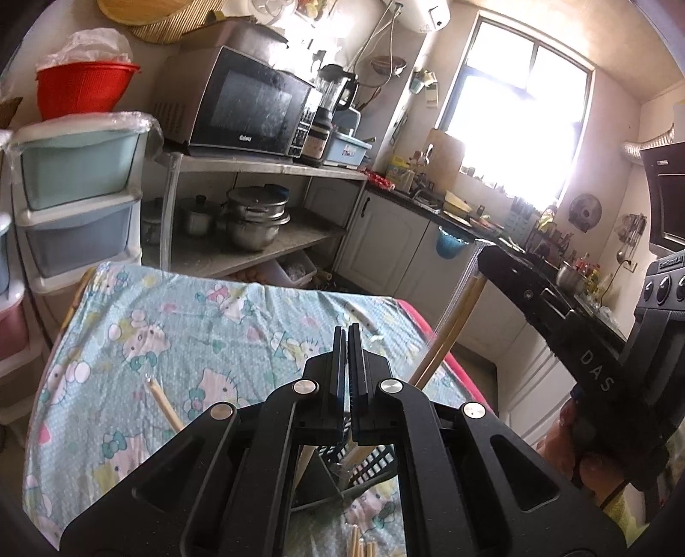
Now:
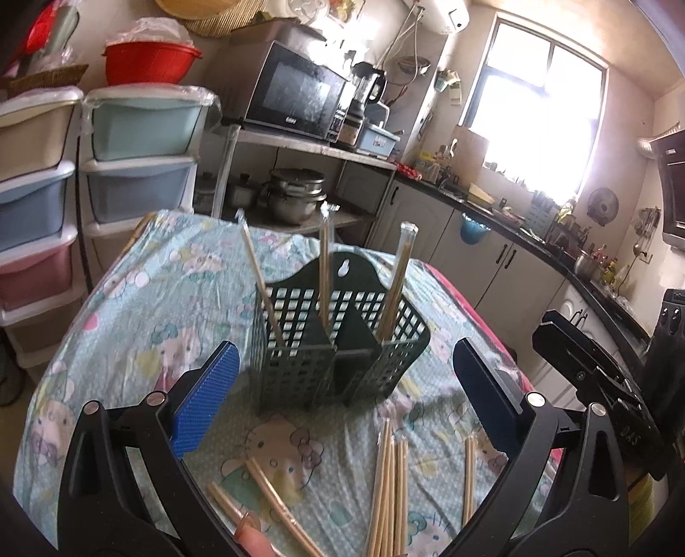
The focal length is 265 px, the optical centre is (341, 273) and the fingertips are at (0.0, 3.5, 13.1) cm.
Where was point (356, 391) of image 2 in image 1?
[321, 501]
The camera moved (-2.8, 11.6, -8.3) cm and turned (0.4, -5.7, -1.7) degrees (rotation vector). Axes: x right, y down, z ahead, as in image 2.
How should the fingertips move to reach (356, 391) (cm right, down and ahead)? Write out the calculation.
Match in image 1: (321, 501)
Lens distortion: too large to triangulate
Depth ≈ 28.3 cm
Right of the camera ≈ 1.8 cm
Down from the camera ≈ 13.6 cm
Offset = (right, down, depth) − fingertips = (1.8, 13.6, 28.3) − (0.0, 3.5, 13.1) = (1.8, 10.1, 15.2) cm
Is that point where the fingertips would close? no
